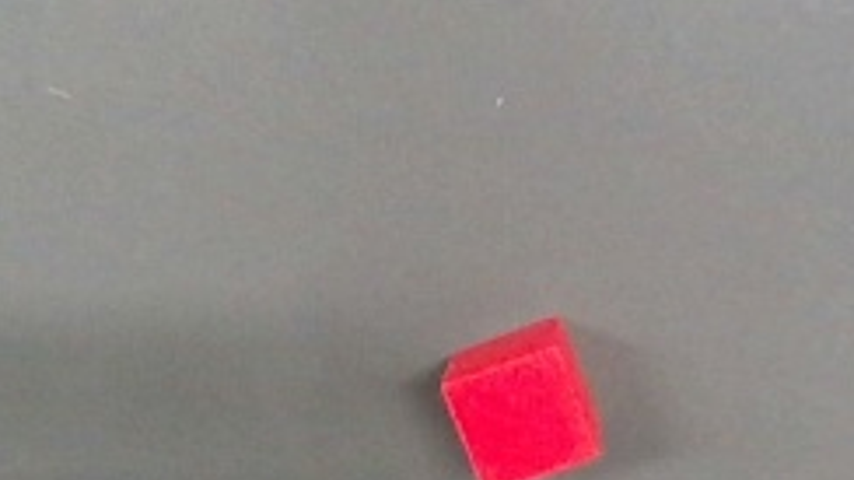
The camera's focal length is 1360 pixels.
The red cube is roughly 38 millimeters across.
